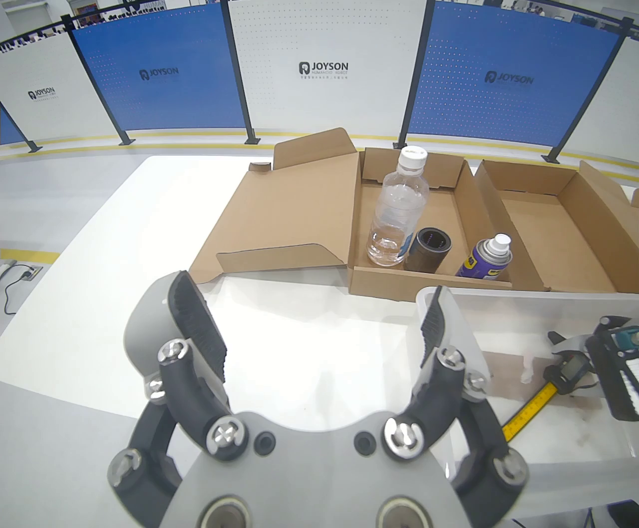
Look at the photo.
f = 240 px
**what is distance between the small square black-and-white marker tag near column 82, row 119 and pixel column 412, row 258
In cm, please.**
small square black-and-white marker tag not visible

**What's the range from the camera to pixel column 222, row 125 in cm?**
238

**distance from the worktop near column 100, row 251 to pixel column 547, row 298 in cm?**
71

**Camera-wise, pixel column 65, row 205 or pixel column 94, row 381, which is closer?**
pixel column 94, row 381

